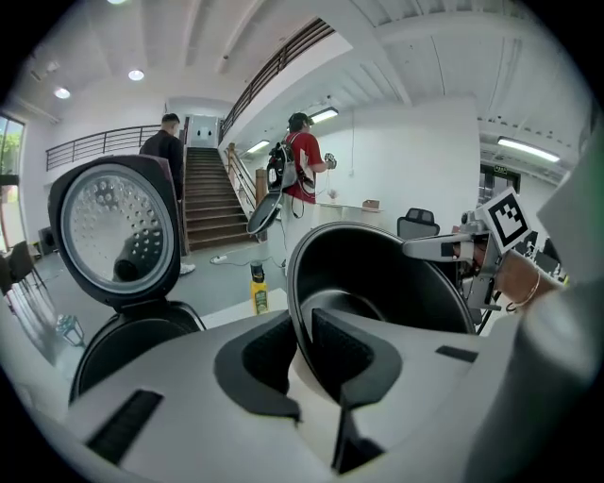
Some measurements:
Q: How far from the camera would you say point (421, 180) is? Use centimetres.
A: 150.4cm.
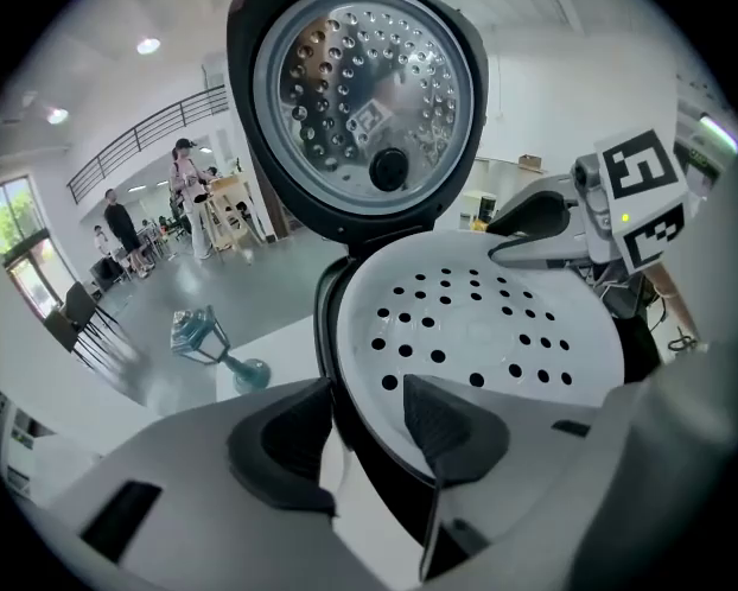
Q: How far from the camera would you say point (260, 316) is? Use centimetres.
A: 117.6cm.
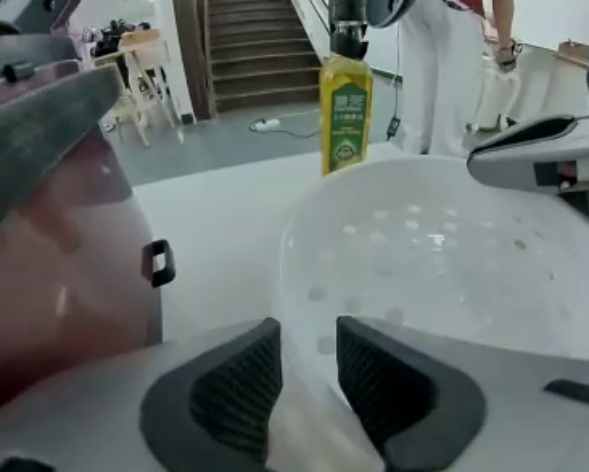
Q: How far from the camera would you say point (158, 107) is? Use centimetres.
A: 190.0cm.
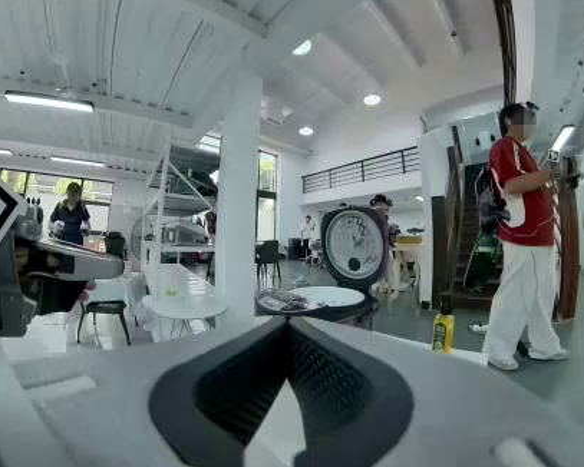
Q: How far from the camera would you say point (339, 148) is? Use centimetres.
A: 690.3cm.
